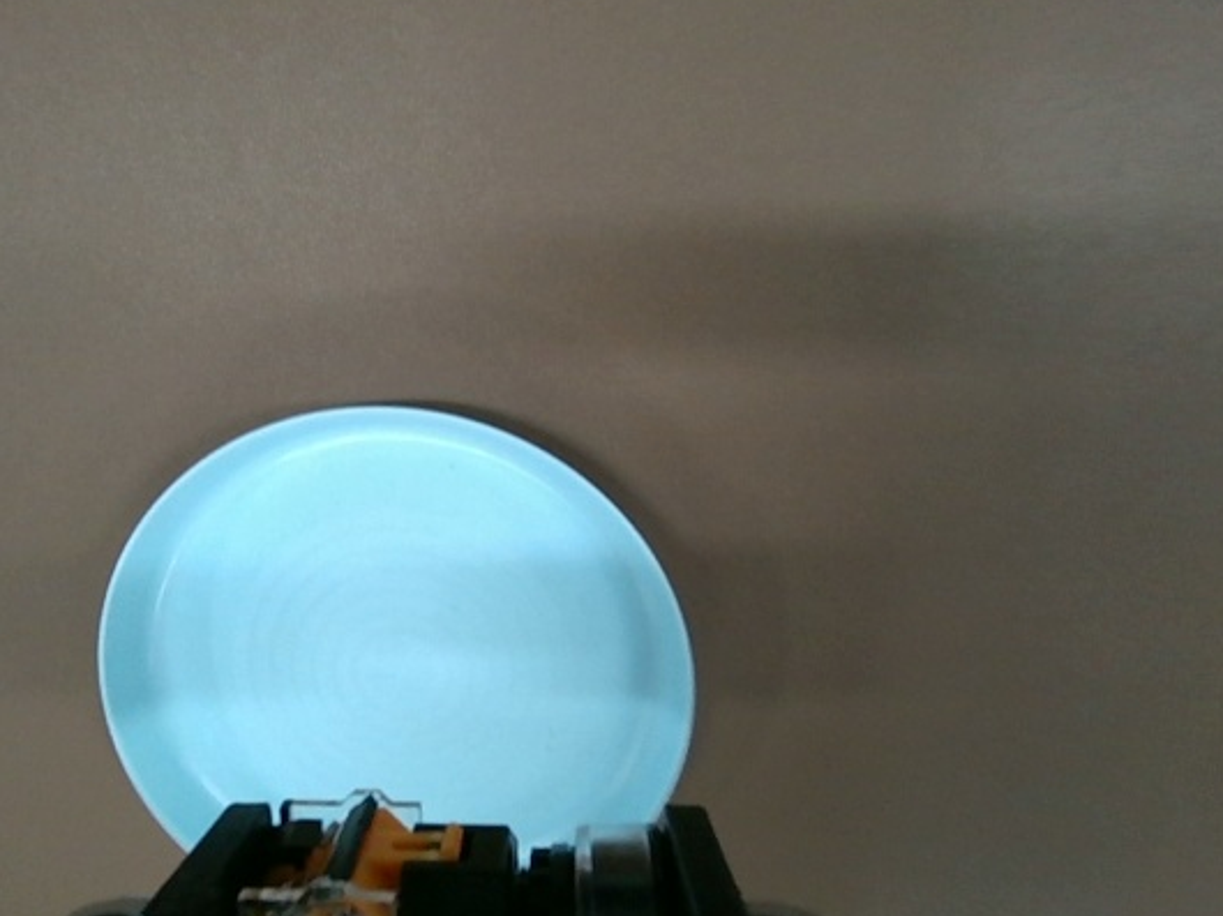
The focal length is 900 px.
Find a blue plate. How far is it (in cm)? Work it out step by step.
Position in the image: (377, 598)
Edges: (102, 625), (684, 629)
Size in pixels = √((684 - 102)² + (629 - 625)²) = 582 px
Actual size ≈ 17.8 cm
Depth = focal length · actual size / size in pixels = 900 · 17.8 / 582 = 27.5 cm
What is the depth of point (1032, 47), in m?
0.23
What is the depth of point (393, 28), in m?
0.24
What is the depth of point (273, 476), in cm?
27.0
